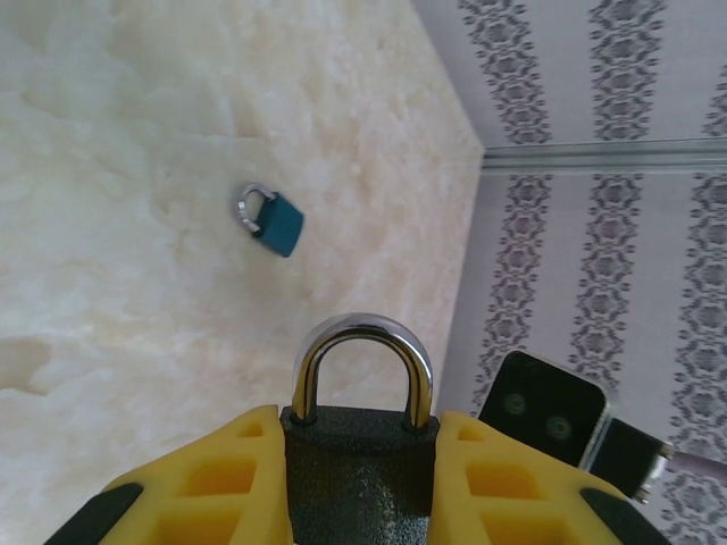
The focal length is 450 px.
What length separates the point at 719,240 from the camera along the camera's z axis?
62.5 cm

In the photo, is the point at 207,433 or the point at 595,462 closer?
the point at 595,462

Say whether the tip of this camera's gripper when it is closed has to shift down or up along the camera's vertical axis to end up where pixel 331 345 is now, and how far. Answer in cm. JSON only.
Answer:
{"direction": "up", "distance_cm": 2.1}

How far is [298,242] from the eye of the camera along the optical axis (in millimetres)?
361

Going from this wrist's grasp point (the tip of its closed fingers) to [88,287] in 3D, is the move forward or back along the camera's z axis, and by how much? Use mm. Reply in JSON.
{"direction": "forward", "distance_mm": 129}

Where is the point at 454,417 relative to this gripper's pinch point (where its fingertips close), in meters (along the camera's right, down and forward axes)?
(0.019, -0.006, -0.006)

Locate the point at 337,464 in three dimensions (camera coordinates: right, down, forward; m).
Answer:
(-0.003, 0.034, 0.081)

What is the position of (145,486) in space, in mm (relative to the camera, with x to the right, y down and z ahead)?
(-30, 30, 63)

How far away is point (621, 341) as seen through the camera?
0.651 metres

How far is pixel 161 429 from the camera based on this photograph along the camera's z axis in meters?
0.268

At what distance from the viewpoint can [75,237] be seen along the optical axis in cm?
21.5

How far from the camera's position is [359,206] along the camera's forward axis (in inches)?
17.19

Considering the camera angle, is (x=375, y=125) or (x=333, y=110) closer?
(x=333, y=110)

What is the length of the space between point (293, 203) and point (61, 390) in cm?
20.0

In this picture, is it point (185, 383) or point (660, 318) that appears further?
point (660, 318)

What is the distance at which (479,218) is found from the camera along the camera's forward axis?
80.4 cm

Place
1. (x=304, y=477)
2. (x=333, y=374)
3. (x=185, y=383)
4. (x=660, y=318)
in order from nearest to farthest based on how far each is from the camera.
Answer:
(x=304, y=477), (x=185, y=383), (x=333, y=374), (x=660, y=318)

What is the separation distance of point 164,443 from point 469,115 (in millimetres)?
611

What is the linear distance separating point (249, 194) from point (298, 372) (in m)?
0.247

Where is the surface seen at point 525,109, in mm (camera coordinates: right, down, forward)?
(256, -252, 670)

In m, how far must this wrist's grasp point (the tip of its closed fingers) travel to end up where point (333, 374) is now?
0.341

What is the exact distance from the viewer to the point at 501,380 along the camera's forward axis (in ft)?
0.609

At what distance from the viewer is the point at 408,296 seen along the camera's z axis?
1.826 ft

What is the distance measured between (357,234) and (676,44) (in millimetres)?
427

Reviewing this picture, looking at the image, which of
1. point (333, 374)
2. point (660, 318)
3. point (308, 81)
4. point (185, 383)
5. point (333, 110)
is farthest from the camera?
point (660, 318)

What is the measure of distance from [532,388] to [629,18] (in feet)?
1.631

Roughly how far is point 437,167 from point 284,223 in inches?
13.23
